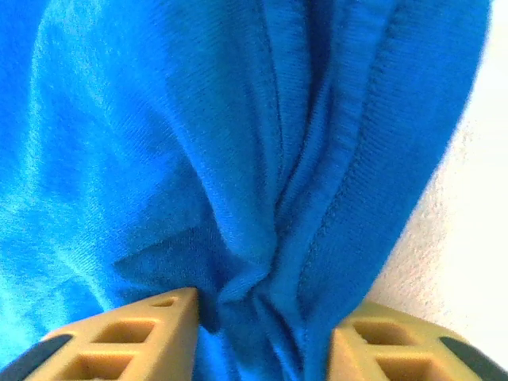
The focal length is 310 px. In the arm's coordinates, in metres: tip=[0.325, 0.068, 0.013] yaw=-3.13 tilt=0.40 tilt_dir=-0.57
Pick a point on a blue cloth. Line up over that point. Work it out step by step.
Blue cloth: pixel (242, 151)
Going straight down, the gripper lands at: (254, 301)
Error right in the picture: about 0.004 m
Error up in the picture: about 0.047 m
Picture right, in the arm's axes = (cos(yaw), sin(yaw)) = (cos(-3.13), sin(-3.13)) = (-1.000, -0.012)
Picture up, in the arm's axes = (-sin(yaw), cos(yaw)) = (0.012, -1.000)
Move = error right * picture right + error up * picture up = 0.004 * (-1.000, -0.012) + 0.047 * (0.012, -1.000) = (-0.003, -0.047) m
New position = tip + move = (0.325, 0.068) + (-0.003, -0.047) = (0.322, 0.021) m
Length of the move = sqrt((-0.003)^2 + (-0.047)^2) = 0.047 m
Lined up already (within 0.02 m)? 0.047 >= 0.02, so no
